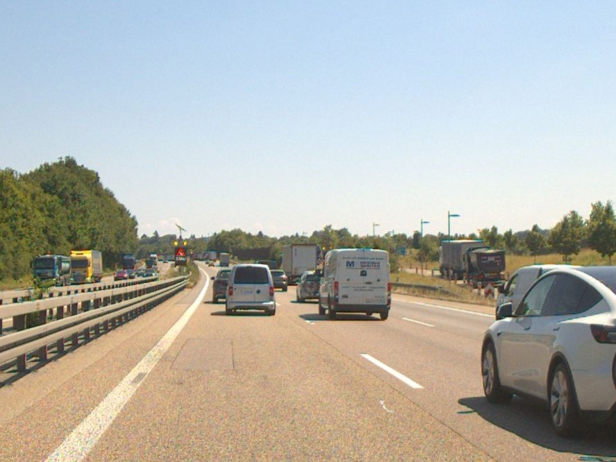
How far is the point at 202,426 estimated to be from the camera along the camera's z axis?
36.5 feet

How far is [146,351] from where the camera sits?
21632 millimetres

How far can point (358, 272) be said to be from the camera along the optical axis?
1435 inches

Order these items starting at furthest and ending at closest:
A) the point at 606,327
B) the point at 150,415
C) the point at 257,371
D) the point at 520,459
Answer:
the point at 257,371
the point at 150,415
the point at 606,327
the point at 520,459

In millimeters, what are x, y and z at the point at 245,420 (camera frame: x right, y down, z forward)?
(-661, 1899, 11744)

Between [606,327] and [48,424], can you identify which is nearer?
[606,327]

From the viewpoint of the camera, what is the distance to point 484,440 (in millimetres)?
10528

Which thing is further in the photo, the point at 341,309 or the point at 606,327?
the point at 341,309

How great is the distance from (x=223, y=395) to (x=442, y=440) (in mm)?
4388

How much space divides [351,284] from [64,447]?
2703 centimetres

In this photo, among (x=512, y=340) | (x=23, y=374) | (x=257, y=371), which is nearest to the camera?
(x=512, y=340)

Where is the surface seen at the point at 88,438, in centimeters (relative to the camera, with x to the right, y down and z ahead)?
(-203, 183, 1024)

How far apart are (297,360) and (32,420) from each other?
346 inches

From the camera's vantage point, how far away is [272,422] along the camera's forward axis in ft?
38.1

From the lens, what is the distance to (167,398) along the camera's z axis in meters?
13.7

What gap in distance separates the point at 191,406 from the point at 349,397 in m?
2.25

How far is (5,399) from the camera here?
43.9ft

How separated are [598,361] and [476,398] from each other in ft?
13.9

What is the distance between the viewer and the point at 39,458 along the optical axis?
9093mm

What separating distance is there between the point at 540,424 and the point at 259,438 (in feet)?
10.2

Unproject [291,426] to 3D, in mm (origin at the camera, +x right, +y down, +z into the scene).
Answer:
(-176, 1891, 11325)

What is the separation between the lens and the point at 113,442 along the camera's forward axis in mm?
10076

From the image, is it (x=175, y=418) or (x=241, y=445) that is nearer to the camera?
(x=241, y=445)
